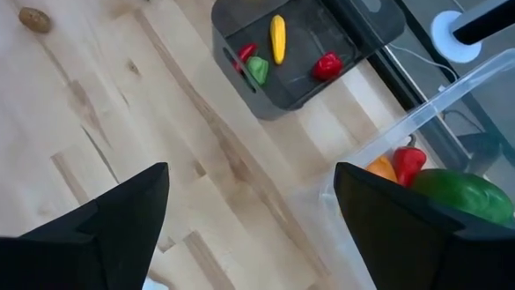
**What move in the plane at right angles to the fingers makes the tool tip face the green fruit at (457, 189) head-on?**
8.0 inches right and 3.6 inches down

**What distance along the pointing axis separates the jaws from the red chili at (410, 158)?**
8.3 inches

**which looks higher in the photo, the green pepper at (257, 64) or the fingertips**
the green pepper at (257, 64)

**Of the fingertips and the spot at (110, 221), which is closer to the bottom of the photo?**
the spot at (110, 221)

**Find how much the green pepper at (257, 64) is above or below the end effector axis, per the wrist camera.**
0.3 inches up

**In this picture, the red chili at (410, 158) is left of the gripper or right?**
right

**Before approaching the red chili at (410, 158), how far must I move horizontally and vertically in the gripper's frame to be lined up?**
7.9 inches right and 3.7 inches down

